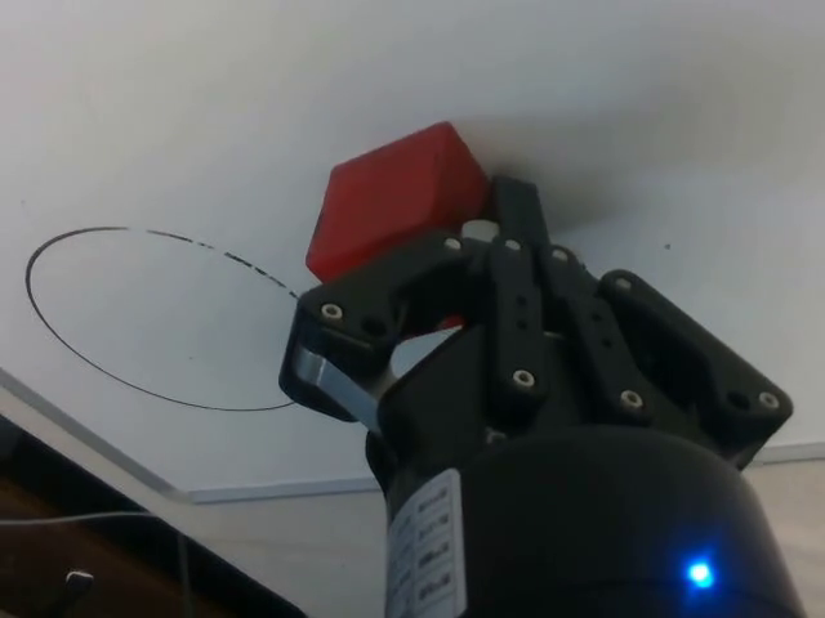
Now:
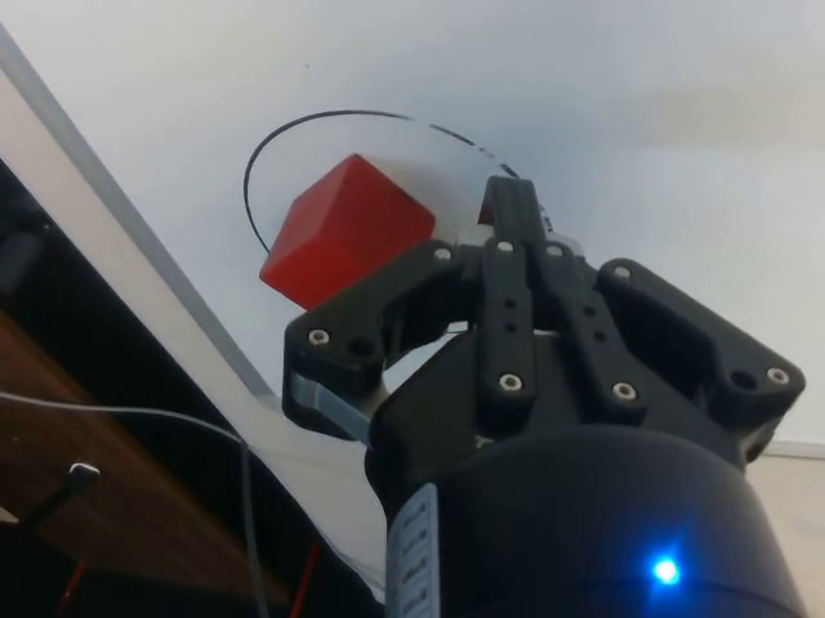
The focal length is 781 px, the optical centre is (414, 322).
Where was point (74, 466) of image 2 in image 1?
[69, 575]
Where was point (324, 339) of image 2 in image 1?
moved
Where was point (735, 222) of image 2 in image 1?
hidden
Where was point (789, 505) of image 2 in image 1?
hidden
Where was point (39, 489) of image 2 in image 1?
[54, 602]
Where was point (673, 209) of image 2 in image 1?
hidden
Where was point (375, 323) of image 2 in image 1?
moved
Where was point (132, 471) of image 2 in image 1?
[121, 573]
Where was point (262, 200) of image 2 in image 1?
[58, 318]
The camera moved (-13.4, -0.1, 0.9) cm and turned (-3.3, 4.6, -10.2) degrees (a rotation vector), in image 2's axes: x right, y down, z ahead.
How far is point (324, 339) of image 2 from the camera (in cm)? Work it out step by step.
Same point in image 1: it moved, so can't triangulate
Depth by eye ≈ 15.7 cm
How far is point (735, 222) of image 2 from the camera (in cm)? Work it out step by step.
Same point in image 1: hidden, so can't triangulate
Depth by eye ≈ 31.5 cm
